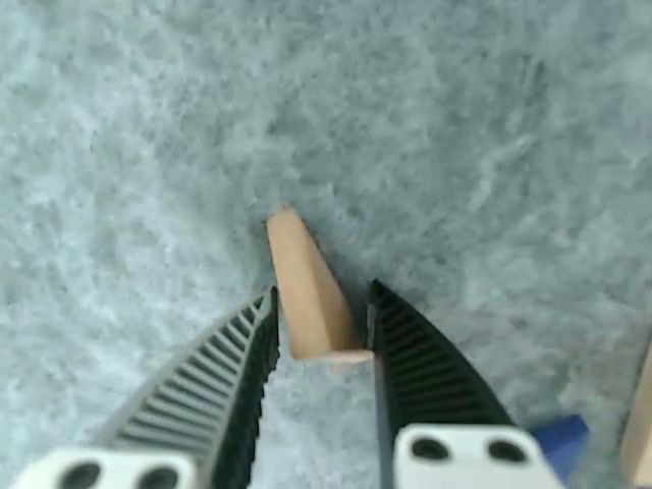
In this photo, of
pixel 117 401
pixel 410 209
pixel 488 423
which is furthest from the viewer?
pixel 117 401

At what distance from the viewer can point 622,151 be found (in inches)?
3.89

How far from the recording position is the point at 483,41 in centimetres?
9.0

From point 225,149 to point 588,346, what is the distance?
4.07 inches

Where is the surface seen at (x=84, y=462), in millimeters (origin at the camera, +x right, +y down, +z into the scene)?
(-35, 33, 70)

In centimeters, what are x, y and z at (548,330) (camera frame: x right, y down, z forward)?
(5.9, 2.3, 11.8)

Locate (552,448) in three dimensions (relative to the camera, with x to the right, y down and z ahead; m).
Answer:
(0.066, 0.058, 0.129)

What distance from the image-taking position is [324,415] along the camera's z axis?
0.130 m

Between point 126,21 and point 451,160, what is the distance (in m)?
0.071

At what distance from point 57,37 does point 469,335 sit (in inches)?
4.45

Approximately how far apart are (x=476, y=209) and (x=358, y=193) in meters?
0.027

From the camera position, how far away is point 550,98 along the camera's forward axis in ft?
0.311

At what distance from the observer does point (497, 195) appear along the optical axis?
0.103m

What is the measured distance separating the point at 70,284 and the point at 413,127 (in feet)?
0.285

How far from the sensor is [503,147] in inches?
3.88

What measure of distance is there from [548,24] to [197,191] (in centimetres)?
7.8

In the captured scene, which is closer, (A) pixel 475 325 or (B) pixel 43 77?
(B) pixel 43 77

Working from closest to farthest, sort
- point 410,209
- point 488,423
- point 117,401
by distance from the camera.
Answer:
point 488,423, point 410,209, point 117,401

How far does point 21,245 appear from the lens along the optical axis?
0.107 metres

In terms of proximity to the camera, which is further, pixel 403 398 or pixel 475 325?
pixel 475 325

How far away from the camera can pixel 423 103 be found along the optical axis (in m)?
0.095

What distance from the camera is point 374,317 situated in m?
0.105

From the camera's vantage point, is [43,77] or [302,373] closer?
[43,77]
